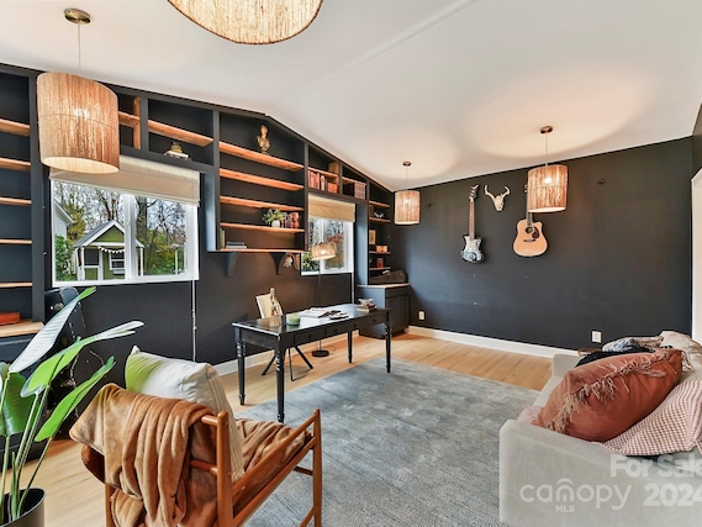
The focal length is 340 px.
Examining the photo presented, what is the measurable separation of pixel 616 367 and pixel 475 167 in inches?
145

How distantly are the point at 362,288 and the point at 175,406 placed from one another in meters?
4.39

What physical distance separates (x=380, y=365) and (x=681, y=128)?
12.8ft

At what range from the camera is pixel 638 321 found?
12.6 feet

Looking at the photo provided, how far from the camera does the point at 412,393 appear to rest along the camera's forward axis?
3184 mm

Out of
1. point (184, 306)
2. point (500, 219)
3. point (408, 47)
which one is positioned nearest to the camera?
point (408, 47)

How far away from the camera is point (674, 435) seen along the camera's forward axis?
44.5 inches

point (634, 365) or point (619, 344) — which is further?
point (619, 344)

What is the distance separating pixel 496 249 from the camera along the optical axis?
4783 mm

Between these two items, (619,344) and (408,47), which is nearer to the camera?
(619,344)

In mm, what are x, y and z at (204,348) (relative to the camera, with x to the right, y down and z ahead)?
(-1558, 900, 3567)

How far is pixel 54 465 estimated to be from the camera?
2.07m

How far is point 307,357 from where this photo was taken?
4331mm

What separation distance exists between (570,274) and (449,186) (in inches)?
79.5

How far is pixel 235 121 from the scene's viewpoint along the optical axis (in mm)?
3802

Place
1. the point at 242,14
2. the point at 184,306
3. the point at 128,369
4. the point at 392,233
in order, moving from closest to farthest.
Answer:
the point at 242,14, the point at 128,369, the point at 184,306, the point at 392,233

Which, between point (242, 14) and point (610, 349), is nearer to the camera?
point (242, 14)

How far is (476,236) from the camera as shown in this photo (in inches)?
195

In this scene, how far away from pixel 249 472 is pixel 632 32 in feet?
10.9

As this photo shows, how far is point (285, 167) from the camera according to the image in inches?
167

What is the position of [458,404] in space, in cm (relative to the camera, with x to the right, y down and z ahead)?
(92, 121, 296)

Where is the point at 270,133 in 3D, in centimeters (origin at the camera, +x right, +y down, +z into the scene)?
(-100, -160, 418)

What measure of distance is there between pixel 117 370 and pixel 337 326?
6.68ft
